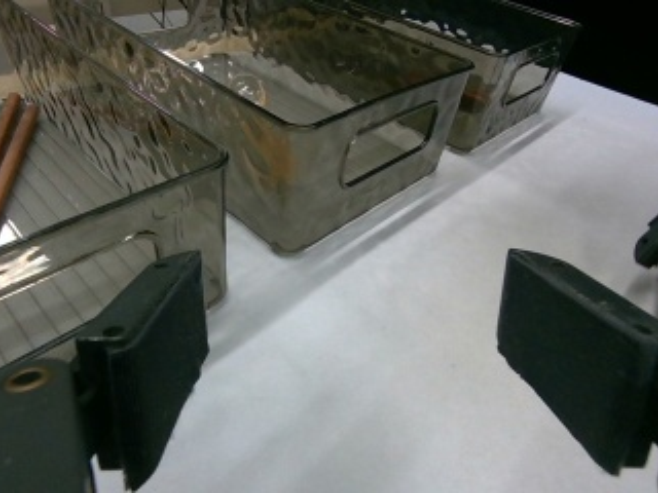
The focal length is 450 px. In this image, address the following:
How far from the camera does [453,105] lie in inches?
10.99

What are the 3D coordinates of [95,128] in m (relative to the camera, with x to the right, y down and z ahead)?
(-0.131, -0.066, 0.246)

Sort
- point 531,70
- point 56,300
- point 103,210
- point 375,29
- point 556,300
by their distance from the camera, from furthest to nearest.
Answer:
point 531,70
point 375,29
point 56,300
point 103,210
point 556,300

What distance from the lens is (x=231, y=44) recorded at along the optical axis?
42.3 cm

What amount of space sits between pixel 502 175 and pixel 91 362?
319mm

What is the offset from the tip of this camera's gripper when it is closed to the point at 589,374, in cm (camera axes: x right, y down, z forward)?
(3.7, 1.4, -3.7)

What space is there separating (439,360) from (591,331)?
13.1 centimetres

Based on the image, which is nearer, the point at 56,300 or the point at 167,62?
the point at 56,300

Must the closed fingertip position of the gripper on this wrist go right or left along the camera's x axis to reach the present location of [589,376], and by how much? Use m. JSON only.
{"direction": "right", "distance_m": 0.037}

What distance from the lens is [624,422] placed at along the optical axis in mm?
71

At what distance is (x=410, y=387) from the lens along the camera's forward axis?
7.46 inches

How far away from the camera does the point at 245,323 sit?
203 mm

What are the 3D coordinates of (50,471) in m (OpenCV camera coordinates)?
(-0.029, 0.024, 0.046)

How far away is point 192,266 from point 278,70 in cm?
34.3

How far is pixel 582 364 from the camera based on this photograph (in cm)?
7.8

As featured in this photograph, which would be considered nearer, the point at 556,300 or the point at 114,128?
the point at 556,300

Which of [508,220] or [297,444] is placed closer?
[297,444]

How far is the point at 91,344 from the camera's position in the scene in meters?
0.064

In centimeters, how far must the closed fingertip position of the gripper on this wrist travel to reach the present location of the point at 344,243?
13.9

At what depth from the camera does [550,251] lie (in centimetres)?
27.1

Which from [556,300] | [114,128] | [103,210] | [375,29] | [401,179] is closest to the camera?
[556,300]

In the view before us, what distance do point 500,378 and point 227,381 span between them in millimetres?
119

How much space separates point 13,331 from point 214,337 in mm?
82

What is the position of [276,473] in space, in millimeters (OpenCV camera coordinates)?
(-19, 80, 156)

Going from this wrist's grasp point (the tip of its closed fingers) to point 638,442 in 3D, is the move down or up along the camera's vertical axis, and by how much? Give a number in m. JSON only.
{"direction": "down", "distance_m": 0.024}

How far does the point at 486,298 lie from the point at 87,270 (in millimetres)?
200

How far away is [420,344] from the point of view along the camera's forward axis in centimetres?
20.7
